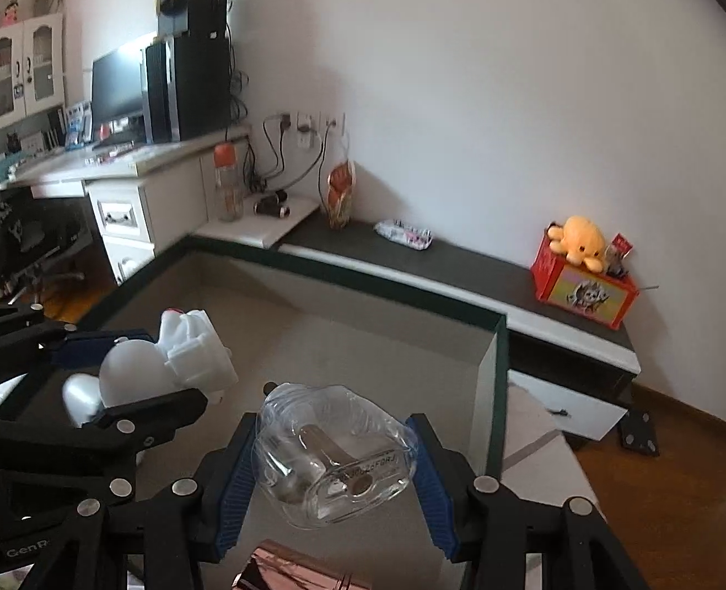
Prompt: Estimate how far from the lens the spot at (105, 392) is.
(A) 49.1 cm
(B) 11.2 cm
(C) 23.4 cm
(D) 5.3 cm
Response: B

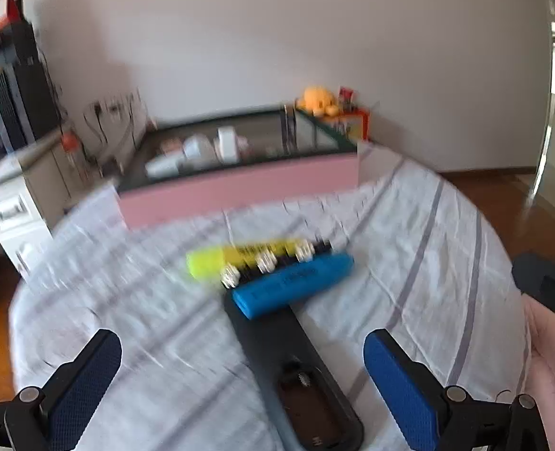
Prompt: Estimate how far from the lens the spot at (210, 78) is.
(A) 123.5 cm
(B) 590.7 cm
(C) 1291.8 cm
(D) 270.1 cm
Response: A

